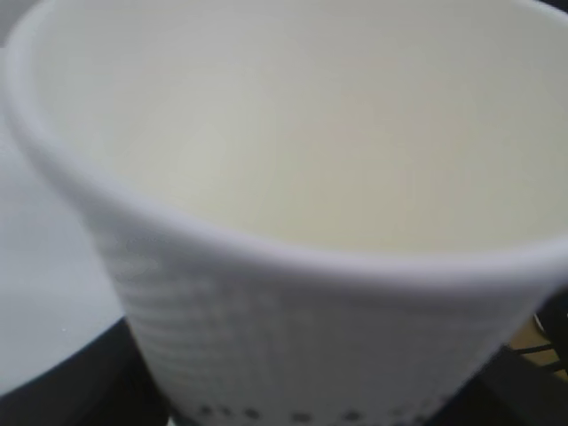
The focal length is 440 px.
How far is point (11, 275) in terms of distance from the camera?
24.1cm

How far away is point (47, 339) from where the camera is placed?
0.702ft

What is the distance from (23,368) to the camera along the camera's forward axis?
0.201 metres

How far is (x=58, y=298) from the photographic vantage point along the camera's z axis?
234 mm

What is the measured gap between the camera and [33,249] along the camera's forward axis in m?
0.259

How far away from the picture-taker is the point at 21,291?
234 millimetres

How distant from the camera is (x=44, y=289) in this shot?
0.237 meters

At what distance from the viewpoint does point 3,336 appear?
0.212m
